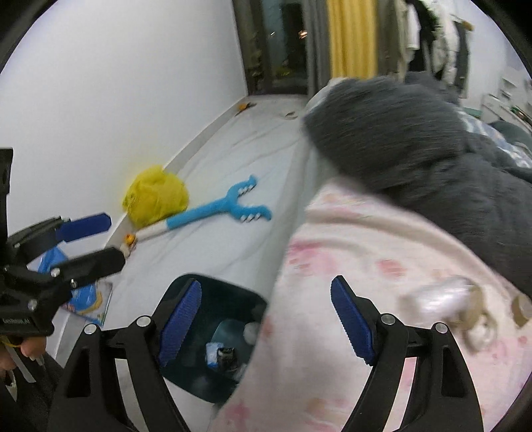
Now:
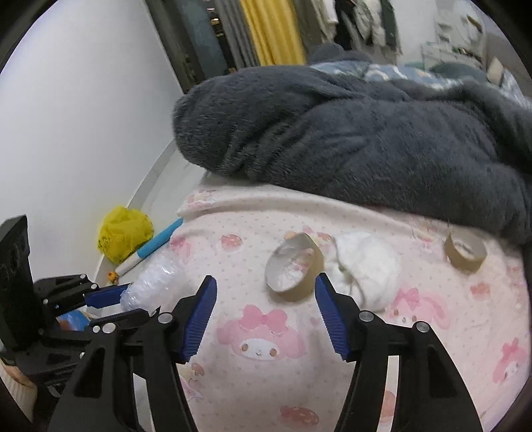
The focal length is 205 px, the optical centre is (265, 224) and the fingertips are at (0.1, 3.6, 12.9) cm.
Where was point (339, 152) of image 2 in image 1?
[481, 209]
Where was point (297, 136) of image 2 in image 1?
[454, 180]
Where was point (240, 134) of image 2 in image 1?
[417, 156]
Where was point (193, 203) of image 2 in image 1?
[336, 206]
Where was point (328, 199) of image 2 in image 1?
[464, 247]
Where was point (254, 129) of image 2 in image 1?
[428, 158]
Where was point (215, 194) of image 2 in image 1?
[366, 205]
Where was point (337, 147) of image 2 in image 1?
[481, 204]
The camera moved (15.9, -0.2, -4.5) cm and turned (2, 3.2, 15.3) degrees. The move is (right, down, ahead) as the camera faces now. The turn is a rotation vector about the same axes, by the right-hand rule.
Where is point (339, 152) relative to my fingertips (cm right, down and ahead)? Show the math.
Same point in image 1: (481, 209)
Lens distortion: too large to triangulate
Depth by eye ≈ 20.3 cm
Right of the camera ≈ 8.1 cm
Down from the camera ≈ -7.9 cm
Offset = (right, down, depth) - fingertips = (8.1, -7.9, 20.3) - (0.1, 3.6, 12.9) = (8.0, -11.5, 7.4) cm
If I closed now, would that point be between the fingertips? no
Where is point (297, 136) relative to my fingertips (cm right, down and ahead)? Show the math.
Same point in image 1: (454, 180)
Lens distortion: too large to triangulate
Depth by eye ≈ 21.9 cm
Right of the camera ≈ 3.6 cm
Down from the camera ≈ -10.1 cm
Offset = (right, down, depth) - fingertips = (3.6, -10.1, 21.9) - (0.1, 3.6, 12.9) = (3.5, -13.7, 9.0) cm
If I closed now, would that point be between the fingertips? no
